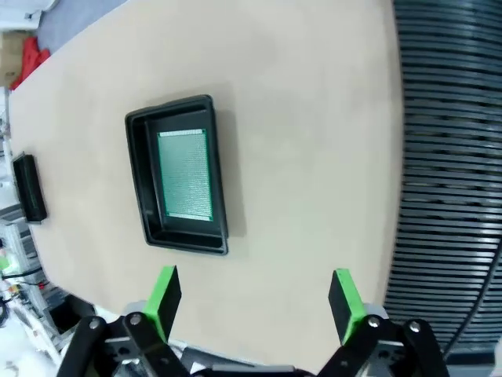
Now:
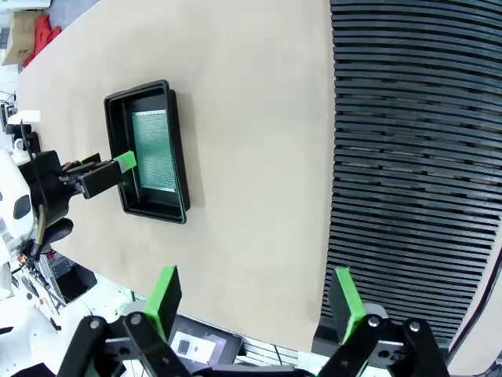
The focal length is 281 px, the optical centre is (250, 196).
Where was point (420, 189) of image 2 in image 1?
[478, 203]
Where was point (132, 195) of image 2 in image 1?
[156, 226]
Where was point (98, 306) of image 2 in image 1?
hidden
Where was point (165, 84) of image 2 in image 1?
[208, 99]
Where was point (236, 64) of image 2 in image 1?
[289, 80]
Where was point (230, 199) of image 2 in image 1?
[279, 226]
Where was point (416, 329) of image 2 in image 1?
on the gripper
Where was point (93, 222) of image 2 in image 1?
[103, 255]
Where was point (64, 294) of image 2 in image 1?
[59, 325]
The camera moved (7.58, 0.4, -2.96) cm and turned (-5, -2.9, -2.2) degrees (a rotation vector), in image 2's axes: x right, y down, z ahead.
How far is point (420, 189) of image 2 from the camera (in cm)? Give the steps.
In image 1: (478, 203)
Lens distortion: too large to triangulate
Estimated depth ≈ 22.7 cm
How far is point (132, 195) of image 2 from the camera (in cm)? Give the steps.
In image 1: (156, 226)
Lens distortion: too large to triangulate
Estimated depth ≈ 43.5 cm
